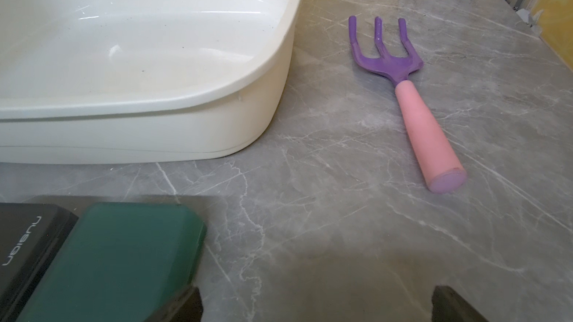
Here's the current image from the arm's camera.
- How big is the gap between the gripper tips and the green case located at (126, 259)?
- That's about 11.2 centimeters.
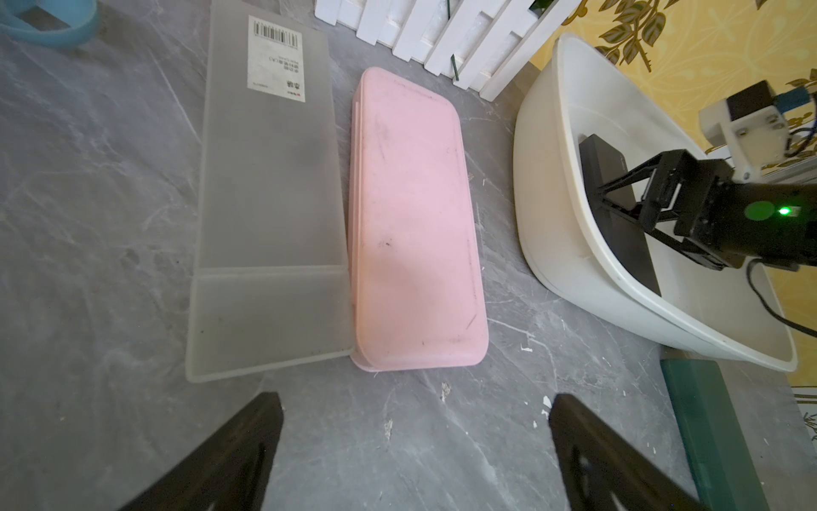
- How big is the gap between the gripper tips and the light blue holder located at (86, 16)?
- That's about 21.3 centimeters.
